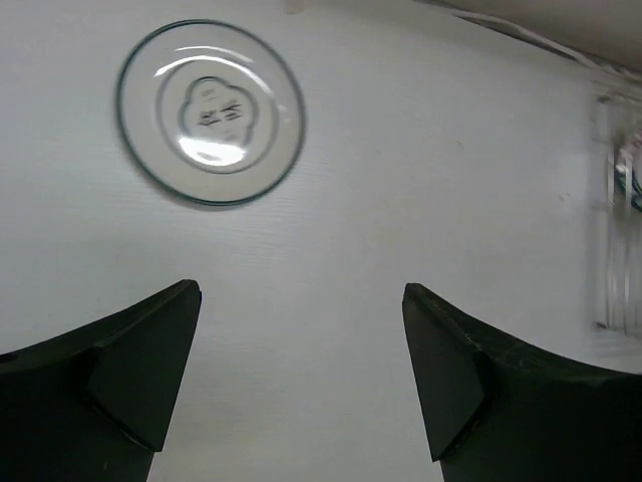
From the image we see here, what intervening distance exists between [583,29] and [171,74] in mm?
587

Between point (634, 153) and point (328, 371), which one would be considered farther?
point (634, 153)

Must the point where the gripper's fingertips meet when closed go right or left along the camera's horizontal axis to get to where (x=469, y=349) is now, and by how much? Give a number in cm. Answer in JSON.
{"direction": "right", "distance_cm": 3.9}

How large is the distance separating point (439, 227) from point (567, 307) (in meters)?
0.27

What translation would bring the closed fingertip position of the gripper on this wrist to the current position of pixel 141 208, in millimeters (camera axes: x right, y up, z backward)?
(-157, 51, -222)

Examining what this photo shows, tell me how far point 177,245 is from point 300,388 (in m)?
0.20

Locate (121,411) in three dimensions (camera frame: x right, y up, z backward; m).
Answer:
(-0.046, -0.040, -0.093)

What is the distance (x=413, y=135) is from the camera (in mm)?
488

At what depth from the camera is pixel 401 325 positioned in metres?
0.48

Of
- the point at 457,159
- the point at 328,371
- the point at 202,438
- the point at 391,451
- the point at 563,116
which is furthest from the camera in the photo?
the point at 563,116

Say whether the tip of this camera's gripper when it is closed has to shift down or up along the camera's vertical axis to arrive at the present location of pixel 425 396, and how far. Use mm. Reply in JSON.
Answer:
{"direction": "down", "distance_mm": 29}

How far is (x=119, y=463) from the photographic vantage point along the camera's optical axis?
0.304ft

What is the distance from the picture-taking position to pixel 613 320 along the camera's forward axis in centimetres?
63.3

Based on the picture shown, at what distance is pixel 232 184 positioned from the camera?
0.40 m

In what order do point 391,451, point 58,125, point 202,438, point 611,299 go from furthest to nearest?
point 611,299 > point 391,451 > point 202,438 > point 58,125

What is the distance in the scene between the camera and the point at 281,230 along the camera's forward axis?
42.3 centimetres

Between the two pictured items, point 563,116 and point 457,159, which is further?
point 563,116

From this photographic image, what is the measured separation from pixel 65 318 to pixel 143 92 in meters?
0.22

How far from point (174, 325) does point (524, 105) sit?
0.60 meters

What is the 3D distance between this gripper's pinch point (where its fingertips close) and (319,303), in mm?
294

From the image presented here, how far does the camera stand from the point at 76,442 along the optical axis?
76 millimetres

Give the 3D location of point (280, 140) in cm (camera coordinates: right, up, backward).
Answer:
(-3.5, 11.2, -42.2)

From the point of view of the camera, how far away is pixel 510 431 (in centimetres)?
6.7

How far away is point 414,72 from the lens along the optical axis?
0.49 m

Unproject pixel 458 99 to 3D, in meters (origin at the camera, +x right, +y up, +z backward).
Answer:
(0.192, 0.191, -0.516)

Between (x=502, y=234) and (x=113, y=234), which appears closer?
(x=113, y=234)

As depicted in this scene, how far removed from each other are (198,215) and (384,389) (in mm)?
295
